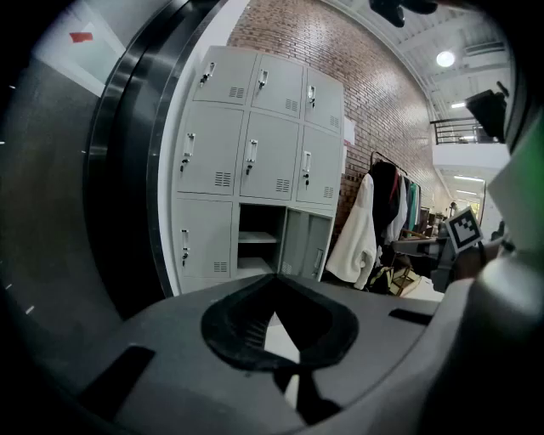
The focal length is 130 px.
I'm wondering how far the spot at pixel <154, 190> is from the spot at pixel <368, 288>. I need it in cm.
199.1 centimeters
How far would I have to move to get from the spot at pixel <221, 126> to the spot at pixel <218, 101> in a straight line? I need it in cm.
13.3 centimeters
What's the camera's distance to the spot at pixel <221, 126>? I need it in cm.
48.4 centimeters
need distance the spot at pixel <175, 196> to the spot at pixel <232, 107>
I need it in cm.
48.6 centimeters
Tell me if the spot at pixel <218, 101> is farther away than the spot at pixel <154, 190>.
yes
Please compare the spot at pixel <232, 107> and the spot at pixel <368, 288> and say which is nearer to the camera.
the spot at pixel <232, 107>
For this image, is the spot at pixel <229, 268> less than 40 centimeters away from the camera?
no
